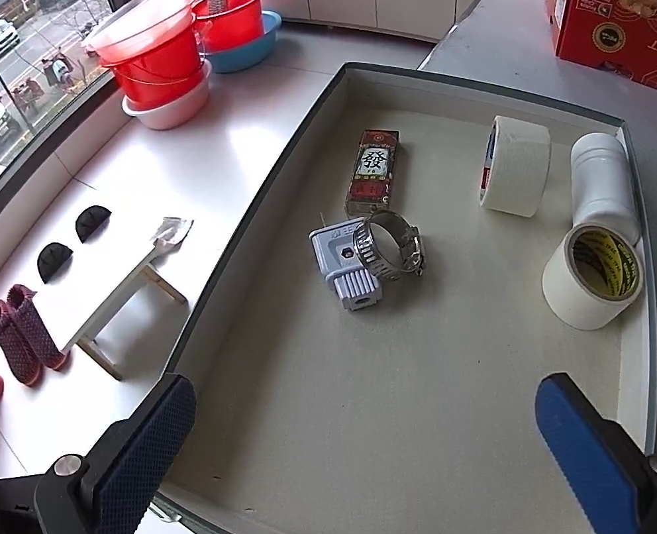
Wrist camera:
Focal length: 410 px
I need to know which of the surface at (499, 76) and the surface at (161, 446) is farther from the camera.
the surface at (499, 76)
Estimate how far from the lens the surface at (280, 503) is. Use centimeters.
approximately 15.6 cm
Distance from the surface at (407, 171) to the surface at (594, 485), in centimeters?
approximately 20.9 cm
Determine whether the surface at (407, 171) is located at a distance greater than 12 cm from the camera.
yes
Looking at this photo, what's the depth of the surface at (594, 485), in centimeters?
approximately 6.6 cm
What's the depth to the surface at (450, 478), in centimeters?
approximately 15.3 cm
